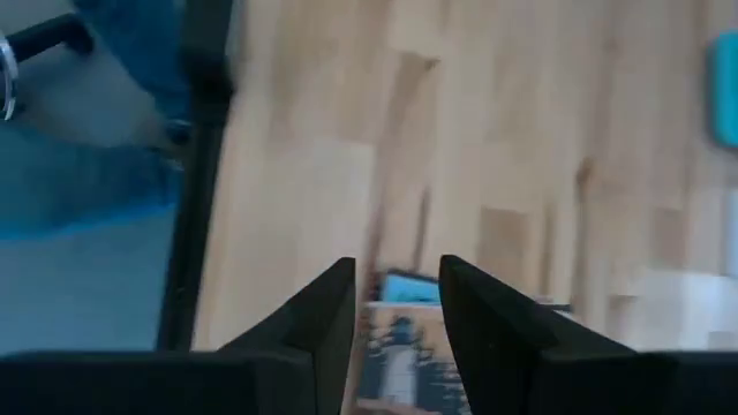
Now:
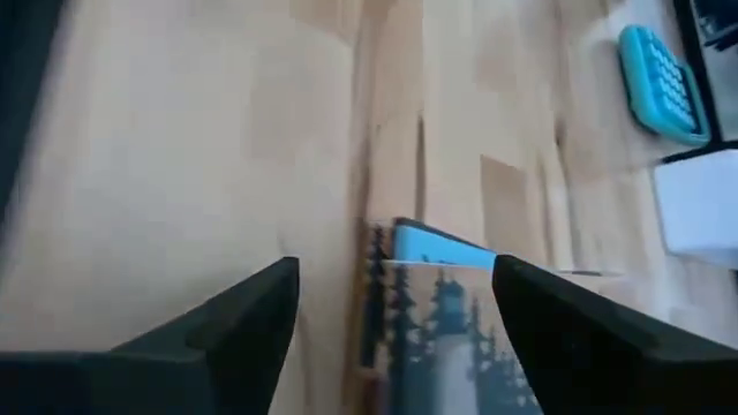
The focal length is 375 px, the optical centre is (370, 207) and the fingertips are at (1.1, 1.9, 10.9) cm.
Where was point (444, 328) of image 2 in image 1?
[395, 341]
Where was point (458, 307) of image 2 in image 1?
[408, 330]
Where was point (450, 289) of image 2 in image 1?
[403, 320]
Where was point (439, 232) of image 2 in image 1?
[421, 277]
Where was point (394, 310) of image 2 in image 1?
[365, 330]
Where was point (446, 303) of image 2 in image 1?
[400, 328]
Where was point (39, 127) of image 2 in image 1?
[213, 219]
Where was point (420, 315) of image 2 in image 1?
[380, 333]
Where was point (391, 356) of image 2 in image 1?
[362, 352]
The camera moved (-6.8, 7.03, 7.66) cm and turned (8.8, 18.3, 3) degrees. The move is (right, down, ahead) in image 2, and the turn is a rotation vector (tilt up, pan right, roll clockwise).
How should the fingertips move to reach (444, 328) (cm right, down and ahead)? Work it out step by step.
Match in image 1: (395, 341)
Lens distortion: small
Corrected for the turn = (395, 341) rotated by (-8.8, -18.3, -3) degrees = (280, 417)
Disparity in x = 280 - 444 = -164 px
Pixels from centre = 280 - 370 = -90 px
Depth = (focal length * move right - pixels from centre * move ahead) / disparity = (375 * (-6.8) - (-90) * 7.66) / (-164) = (-2550 - (-689.4)) / (-164) = -1860.6 / (-164) = 11.3 cm
Right of the camera = (x - centre x) * depth / focal length = (444 - 370) * 11.3 / 375 = 2.2 cm
Down from the camera = (y - centre y) * depth / focal length = (328 - 207) * 11.3 / 375 = 3.6 cm
Offset = (right, down, depth) - fingertips = (2.2, 3.6, 11.3) - (1.1, 1.9, 10.9) = (1.1, 1.7, 0.4) cm
Between the fingers? no
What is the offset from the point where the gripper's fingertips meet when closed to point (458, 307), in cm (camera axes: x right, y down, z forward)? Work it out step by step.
Match in image 1: (408, 330)
Lens distortion: small
Corrected for the turn = (408, 330) rotated by (-8.8, -18.3, -3) degrees = (294, 402)
Disparity in x = 294 - 458 = -164 px
Pixels from centre = 294 - 370 = -76 px
Depth = (focal length * move right - pixels from centre * move ahead) / disparity = (375 * (-6.8) - (-76) * 7.66) / (-164) = (-2550 - (-582.16)) / (-164) = -1967.84 / (-164) = 12.0 cm
Right of the camera = (x - centre x) * depth / focal length = (458 - 370) * 12.0 / 375 = 2.8 cm
Down from the camera = (y - centre y) * depth / focal length = (307 - 207) * 12.0 / 375 = 3.2 cm
Offset = (right, down, depth) - fingertips = (2.8, 3.2, 12.0) - (1.1, 1.9, 10.9) = (1.7, 1.3, 1.1) cm
Between the fingers? maybe
